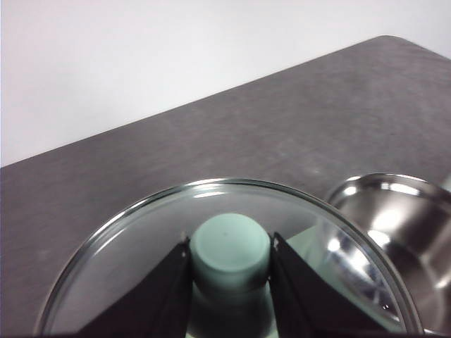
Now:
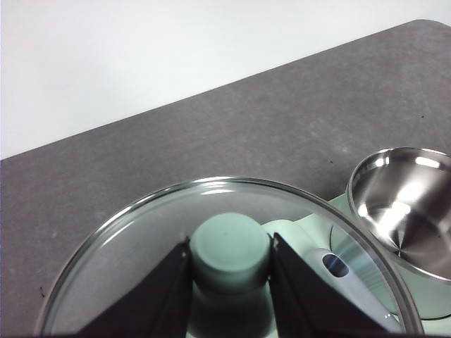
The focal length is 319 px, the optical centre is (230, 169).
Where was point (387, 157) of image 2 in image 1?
[361, 184]
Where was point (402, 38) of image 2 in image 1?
[368, 54]
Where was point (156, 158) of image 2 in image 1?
[110, 186]
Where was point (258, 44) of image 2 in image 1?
[222, 61]
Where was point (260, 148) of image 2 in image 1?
[226, 171]
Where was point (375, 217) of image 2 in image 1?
[351, 251]
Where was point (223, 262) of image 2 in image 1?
moved
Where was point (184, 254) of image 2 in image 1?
on the gripper
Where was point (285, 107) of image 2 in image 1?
[253, 126]
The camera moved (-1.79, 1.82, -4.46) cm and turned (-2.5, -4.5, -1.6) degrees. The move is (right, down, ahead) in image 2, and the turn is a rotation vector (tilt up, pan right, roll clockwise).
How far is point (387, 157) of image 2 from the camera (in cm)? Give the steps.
Same point in image 1: (361, 184)
Lens distortion: small
Without the rotation = (361, 184) rotated by (2.5, 4.5, 1.6) degrees = (391, 174)
Parallax in y = 174 − 157 = 17 px
Pixels from centre = 174 − 169 = 5 px
Depth = (focal length × move down − pixels from centre × move ahead) ÷ parallax = (319 × 1.82 − 5 × (-4.46)) ÷ 17 = (580.58 − (-22.3)) ÷ 17 = 602.88 ÷ 17 = 35.5 cm
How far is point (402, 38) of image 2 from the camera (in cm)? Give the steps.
Same point in image 1: (368, 54)
Lens distortion: small
Without the rotation = (368, 54) rotated by (2.5, 4.5, 1.6) degrees = (405, 38)
Parallax in x = 405 − 402 = 3 px, too small to triangulate
Estimated depth ≈ 80.1 cm
